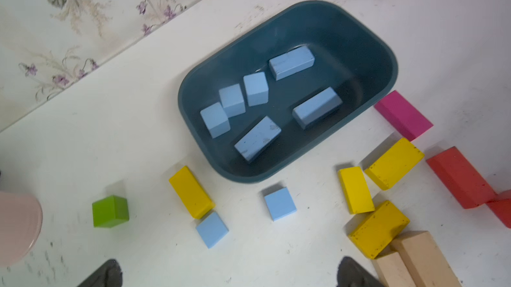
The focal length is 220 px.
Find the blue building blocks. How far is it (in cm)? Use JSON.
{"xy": [255, 89], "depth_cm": 30.2}
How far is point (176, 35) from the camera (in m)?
0.400
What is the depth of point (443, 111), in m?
0.286
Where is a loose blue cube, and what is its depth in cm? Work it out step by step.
Pixel: (280, 204)
Endpoints: (268, 209), (292, 198)
Apparent size = √((292 - 268)² + (209 - 198)²) = 26 px
Physical size ≈ 3.1 cm
Depth = focal length × physical size / apparent size = 220 × 3.1 / 26 = 26.2 cm
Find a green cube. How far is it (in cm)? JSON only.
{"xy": [110, 210], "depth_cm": 27.2}
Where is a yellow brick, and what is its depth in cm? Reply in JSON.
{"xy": [191, 191], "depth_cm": 26.7}
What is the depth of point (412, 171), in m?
0.267
